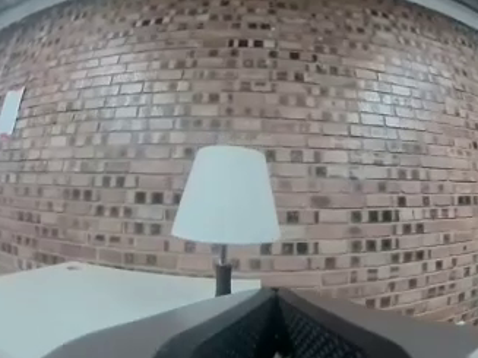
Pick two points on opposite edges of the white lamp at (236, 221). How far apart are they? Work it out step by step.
Actual span ≈ 18.4 cm
Edge pixels: (181, 204), (278, 235)
Apparent span = √((278 − 181)² + (235 − 204)²) = 102 px
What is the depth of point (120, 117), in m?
0.85
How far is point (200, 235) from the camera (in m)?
0.34
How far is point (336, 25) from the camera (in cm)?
101.2
